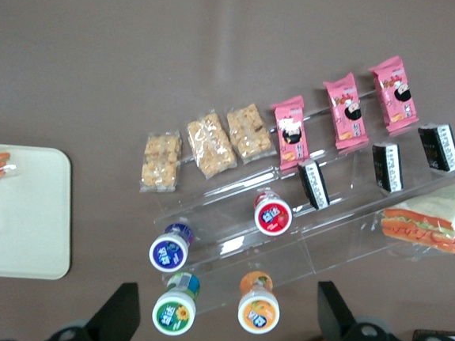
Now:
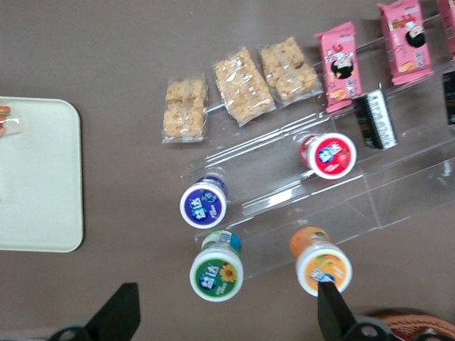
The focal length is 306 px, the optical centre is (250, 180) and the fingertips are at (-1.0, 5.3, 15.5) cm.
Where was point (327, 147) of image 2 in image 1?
[268, 210]
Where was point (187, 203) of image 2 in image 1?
[155, 251]
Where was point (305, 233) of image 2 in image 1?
[251, 277]
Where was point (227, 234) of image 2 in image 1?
[187, 276]
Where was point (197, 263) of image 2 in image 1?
[158, 305]
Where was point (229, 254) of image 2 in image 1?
[184, 298]
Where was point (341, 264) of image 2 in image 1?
[271, 308]
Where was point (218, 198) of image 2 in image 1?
[180, 248]
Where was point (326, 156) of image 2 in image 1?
[268, 217]
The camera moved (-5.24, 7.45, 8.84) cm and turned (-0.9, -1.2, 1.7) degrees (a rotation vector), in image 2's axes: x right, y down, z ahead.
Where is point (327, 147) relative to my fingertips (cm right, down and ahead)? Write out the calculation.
Match in image 1: (268, 210)
Lens distortion: small
Without the rotation = (268, 210) rotated by (0.9, 1.2, -1.7) degrees = (275, 205)
Disparity in y = 205 - 147 = 58 px
Pixels from centre = 205 - 180 = 25 px
Depth = (focal length * move down - pixels from centre * move ahead) / disparity = (306 * 7.45 - 25 * 8.84) / 58 = (2279.7 - 221) / 58 = 2058.7 / 58 = 35.5 cm
Right of the camera = (x - centre x) * depth / focal length = (327 - 250) * 35.5 / 306 = 8.9 cm
Down from the camera = (y - centre y) * depth / focal length = (147 - 180) * 35.5 / 306 = -3.8 cm
Offset = (right, down, depth) - fingertips = (8.9, -3.8, 35.5) - (-1.0, 5.3, 15.5) = (9.9, -9.1, 20.0) cm
Between the fingers? no
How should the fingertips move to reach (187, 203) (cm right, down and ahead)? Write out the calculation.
Match in image 1: (155, 251)
Lens distortion: small
Without the rotation = (155, 251) rotated by (0.9, 1.2, -1.7) degrees = (164, 248)
Disparity in y = 248 - 203 = 45 px
Pixels from centre = 248 - 180 = 68 px
Depth = (focal length * move down - pixels from centre * move ahead) / disparity = (306 * 7.45 - 68 * 8.84) / 45 = (2279.7 - 601.12) / 45 = 1678.58 / 45 = 37.3 cm
Right of the camera = (x - centre x) * depth / focal length = (187 - 250) * 37.3 / 306 = -7.7 cm
Down from the camera = (y - centre y) * depth / focal length = (203 - 180) * 37.3 / 306 = 2.8 cm
Offset = (right, down, depth) - fingertips = (-7.7, 2.8, 37.3) - (-1.0, 5.3, 15.5) = (-6.7, -2.5, 21.8) cm
Between the fingers? no
